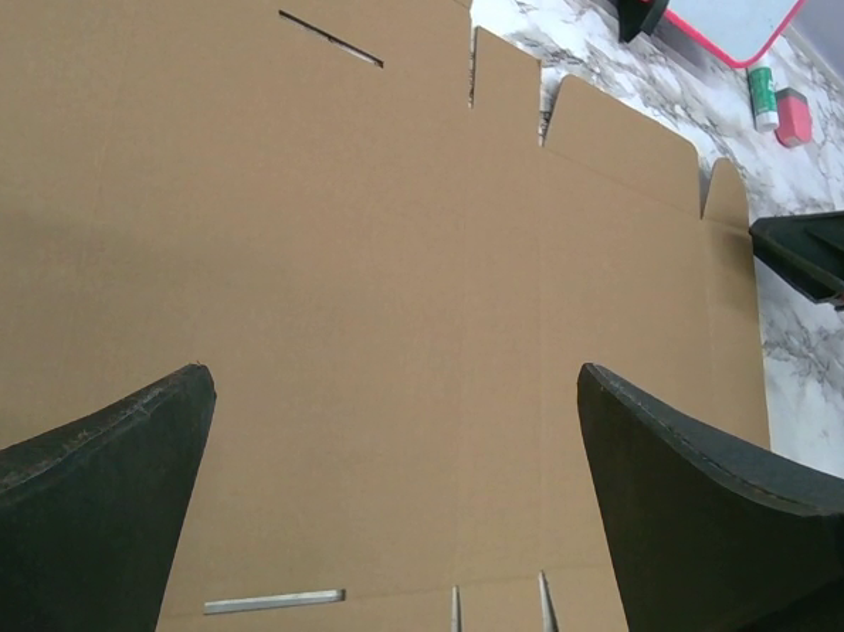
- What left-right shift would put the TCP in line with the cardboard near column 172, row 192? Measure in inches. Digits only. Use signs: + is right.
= -3.6
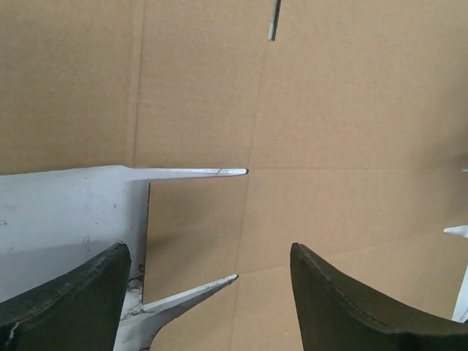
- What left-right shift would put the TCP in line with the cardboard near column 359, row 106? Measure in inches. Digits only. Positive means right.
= +3.5
